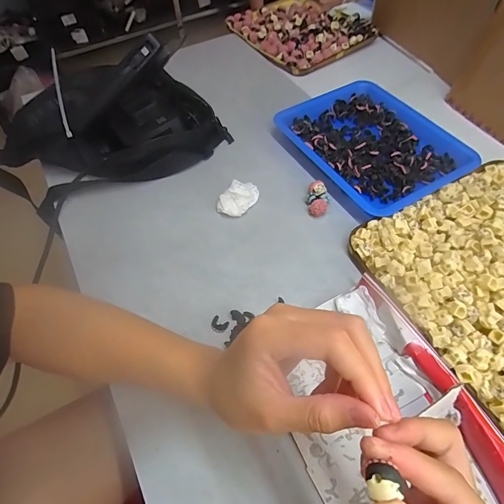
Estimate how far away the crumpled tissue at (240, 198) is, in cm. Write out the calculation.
Opposite edges: (218, 197), (258, 197)
Actual size ≈ 4.8 cm
Size in the image = 258 − 218 = 40 px
Focal length ≈ 340 px
Distance = focal length × actual size / size in the image = 340 × 4.8 / 40 = 40.8 cm
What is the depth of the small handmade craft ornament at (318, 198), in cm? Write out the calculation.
Opposite edges: (317, 180), (317, 217)
Actual size ≈ 4.4 cm
Size in the image = 217 − 180 = 37 px
Distance = focal length × actual size / size in the image = 340 × 4.4 / 37 = 40.4 cm
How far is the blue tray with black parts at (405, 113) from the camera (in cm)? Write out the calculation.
Opposite edges: (273, 118), (480, 162)
Actual size ≈ 27.5 cm
Size in the image = √((480 − 273)² + (162 − 118)²) = 212 px
Distance = focal length × actual size / size in the image = 340 × 27.5 / 212 = 44.1 cm
